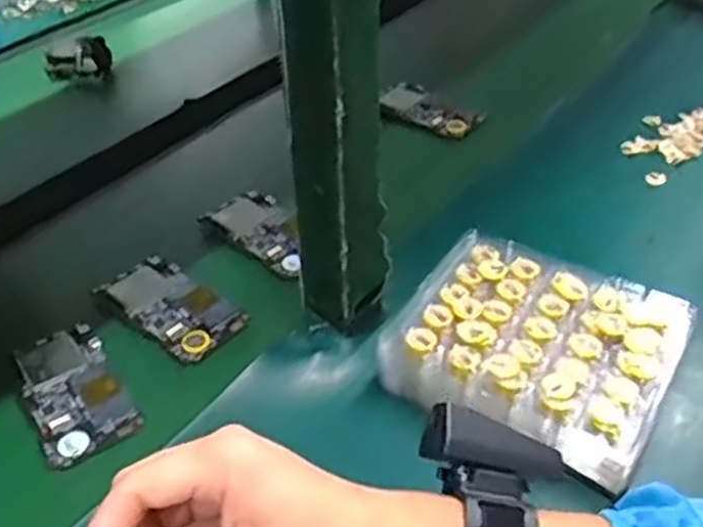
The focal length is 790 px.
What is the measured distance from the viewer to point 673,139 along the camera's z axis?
79.8 cm

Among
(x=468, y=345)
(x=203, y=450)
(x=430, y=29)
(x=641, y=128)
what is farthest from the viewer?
(x=430, y=29)

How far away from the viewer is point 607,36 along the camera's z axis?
1.26 m

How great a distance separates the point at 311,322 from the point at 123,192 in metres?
0.42

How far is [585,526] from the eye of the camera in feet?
1.24

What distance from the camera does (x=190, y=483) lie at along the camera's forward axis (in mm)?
352

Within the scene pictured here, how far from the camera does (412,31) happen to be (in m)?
1.42

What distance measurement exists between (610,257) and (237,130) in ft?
1.39

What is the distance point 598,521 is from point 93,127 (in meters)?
0.80

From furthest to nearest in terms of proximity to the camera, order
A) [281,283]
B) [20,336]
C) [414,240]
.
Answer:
[20,336]
[414,240]
[281,283]

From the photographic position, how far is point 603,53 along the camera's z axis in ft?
4.22

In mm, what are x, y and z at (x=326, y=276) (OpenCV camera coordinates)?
(-17, 9, 550)

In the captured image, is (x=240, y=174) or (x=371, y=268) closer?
(x=371, y=268)

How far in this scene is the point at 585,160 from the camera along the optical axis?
70.8 centimetres

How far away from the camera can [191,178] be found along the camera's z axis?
2.976ft

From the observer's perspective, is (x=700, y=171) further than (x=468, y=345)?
Yes

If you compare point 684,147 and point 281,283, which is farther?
point 684,147

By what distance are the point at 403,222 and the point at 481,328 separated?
22.9cm

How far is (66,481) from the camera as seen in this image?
1.669 feet

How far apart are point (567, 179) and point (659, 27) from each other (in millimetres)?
603

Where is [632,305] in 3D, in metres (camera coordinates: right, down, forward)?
(0.192, 0.029, 0.542)

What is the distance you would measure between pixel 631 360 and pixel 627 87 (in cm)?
90.4

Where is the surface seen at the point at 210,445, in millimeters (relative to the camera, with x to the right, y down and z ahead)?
(-63, 82, 356)
